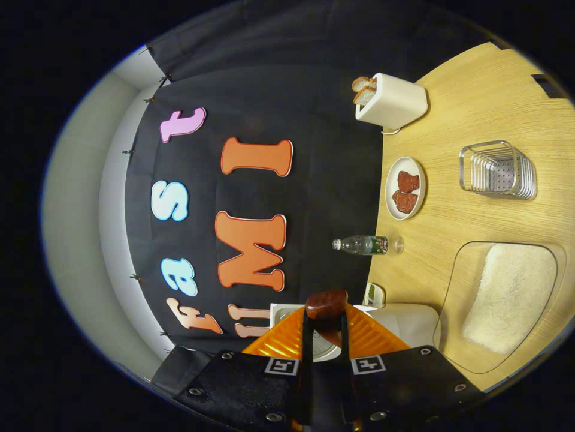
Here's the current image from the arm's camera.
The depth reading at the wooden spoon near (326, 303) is 105 millimetres.
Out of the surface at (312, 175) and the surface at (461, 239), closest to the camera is the surface at (461, 239).
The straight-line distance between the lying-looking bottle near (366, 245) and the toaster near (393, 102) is 454 millimetres.
